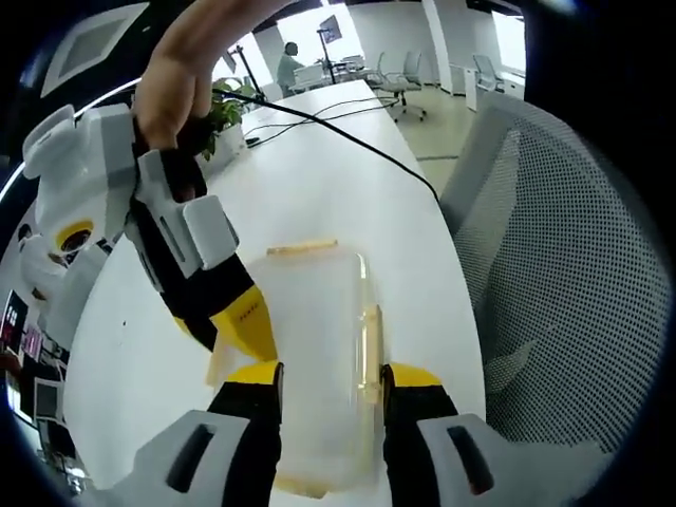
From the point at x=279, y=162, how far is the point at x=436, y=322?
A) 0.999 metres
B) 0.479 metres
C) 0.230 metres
B) 0.479 metres
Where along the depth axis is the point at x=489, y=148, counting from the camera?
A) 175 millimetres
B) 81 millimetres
A) 175 millimetres
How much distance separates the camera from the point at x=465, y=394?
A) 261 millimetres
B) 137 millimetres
B) 137 millimetres
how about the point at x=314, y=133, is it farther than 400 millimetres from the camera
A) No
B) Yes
B) Yes
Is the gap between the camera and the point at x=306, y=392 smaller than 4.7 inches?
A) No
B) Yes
A) No
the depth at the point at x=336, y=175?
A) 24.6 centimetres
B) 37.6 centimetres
B) 37.6 centimetres
